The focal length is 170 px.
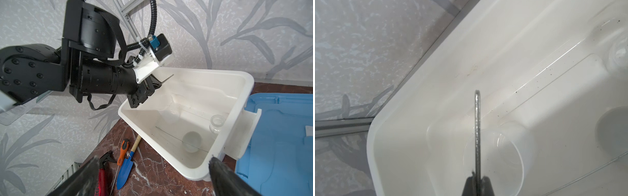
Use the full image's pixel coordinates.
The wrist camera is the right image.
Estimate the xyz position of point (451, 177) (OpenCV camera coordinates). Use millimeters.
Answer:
(-25, 96, 231)

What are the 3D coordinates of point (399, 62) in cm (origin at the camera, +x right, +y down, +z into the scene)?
(-16.7, -8.0, 40.9)

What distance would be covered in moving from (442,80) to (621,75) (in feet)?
0.72

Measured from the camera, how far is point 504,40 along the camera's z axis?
0.16 metres

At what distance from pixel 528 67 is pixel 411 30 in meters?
0.25

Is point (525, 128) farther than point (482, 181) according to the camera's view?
Yes

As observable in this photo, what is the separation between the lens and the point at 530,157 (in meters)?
0.26

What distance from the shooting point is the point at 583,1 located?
0.16m

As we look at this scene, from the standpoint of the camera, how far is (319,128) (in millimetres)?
423

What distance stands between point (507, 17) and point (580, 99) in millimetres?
165

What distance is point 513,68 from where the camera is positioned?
0.728 feet

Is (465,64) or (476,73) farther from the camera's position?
(476,73)

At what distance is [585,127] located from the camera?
227 mm

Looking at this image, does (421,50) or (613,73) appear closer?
(613,73)

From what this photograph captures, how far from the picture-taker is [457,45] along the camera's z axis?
0.448 ft

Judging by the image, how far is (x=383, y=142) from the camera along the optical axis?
19.2 cm

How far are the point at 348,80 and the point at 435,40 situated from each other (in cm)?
20.2
